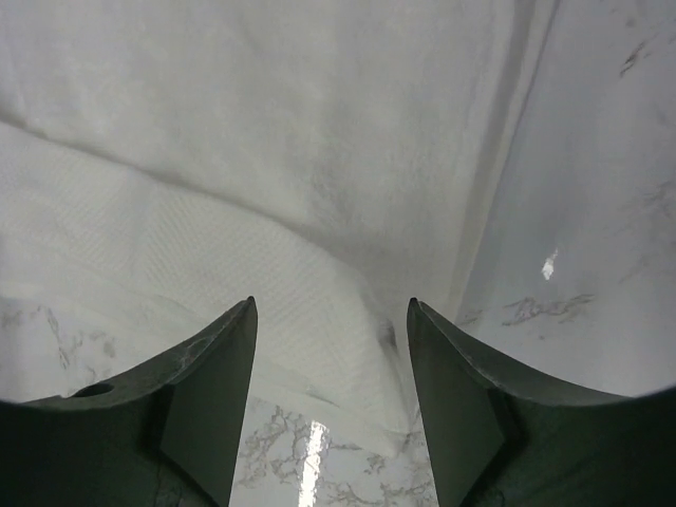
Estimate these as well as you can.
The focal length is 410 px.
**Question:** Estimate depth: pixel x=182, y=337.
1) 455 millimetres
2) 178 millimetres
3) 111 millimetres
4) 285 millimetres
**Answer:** 4

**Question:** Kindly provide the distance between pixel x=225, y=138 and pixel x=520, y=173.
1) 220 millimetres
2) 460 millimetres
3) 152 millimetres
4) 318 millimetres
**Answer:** 3

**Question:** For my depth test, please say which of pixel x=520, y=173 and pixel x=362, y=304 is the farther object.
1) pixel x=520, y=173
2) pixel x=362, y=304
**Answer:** 2

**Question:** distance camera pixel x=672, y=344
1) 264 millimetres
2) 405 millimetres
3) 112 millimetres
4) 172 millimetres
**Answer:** 4

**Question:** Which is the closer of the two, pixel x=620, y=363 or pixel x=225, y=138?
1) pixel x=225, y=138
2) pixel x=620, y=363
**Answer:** 2

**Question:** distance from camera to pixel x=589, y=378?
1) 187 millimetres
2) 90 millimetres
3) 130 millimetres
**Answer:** 1

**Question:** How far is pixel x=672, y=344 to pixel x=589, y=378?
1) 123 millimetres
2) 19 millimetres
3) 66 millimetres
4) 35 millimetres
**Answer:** 4

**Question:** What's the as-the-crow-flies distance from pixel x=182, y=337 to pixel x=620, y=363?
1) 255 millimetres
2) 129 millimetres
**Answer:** 1

